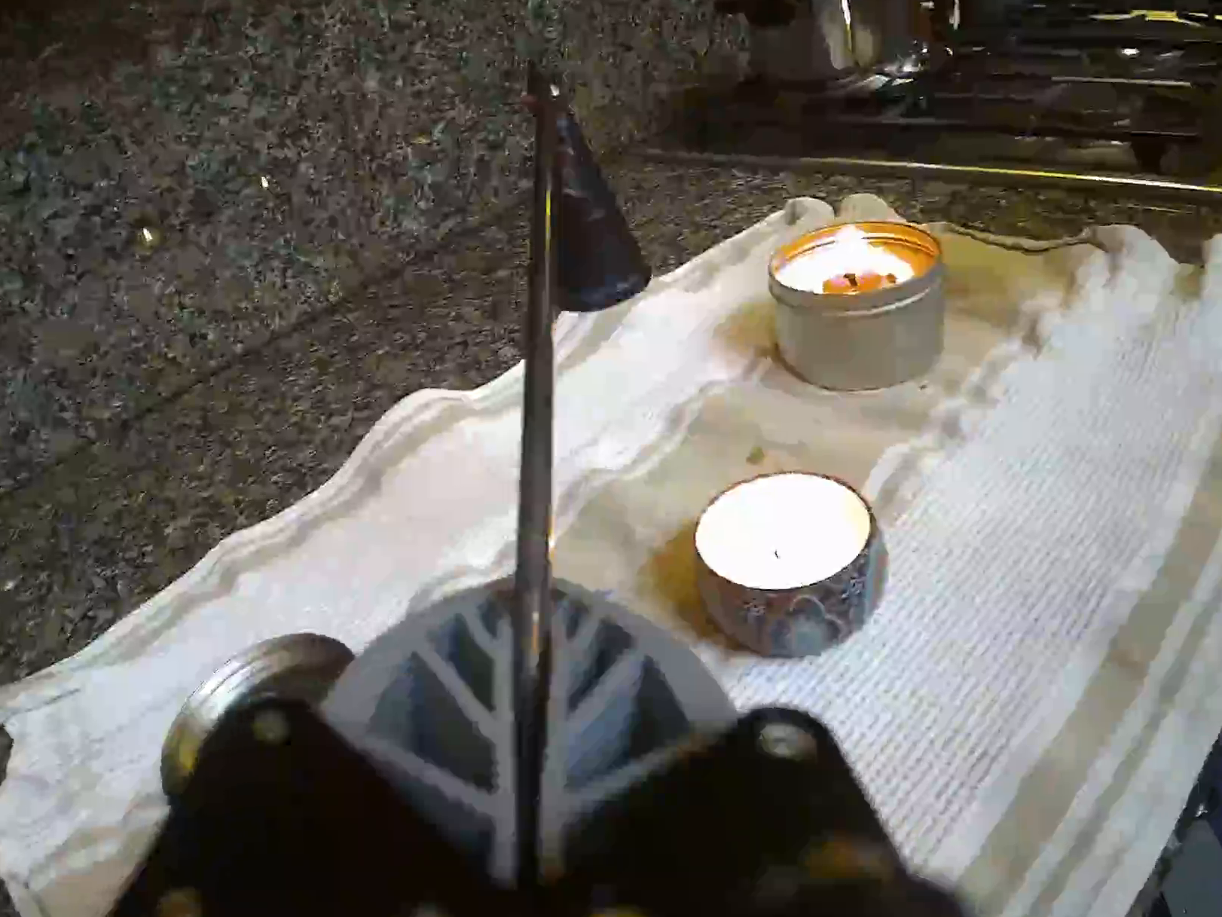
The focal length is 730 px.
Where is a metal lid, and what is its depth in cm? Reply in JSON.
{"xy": [294, 666], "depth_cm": 28.1}
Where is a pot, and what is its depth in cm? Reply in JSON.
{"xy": [864, 22], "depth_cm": 58.8}
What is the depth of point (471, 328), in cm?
52.1
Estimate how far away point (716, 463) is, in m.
0.318
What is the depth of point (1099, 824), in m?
0.155
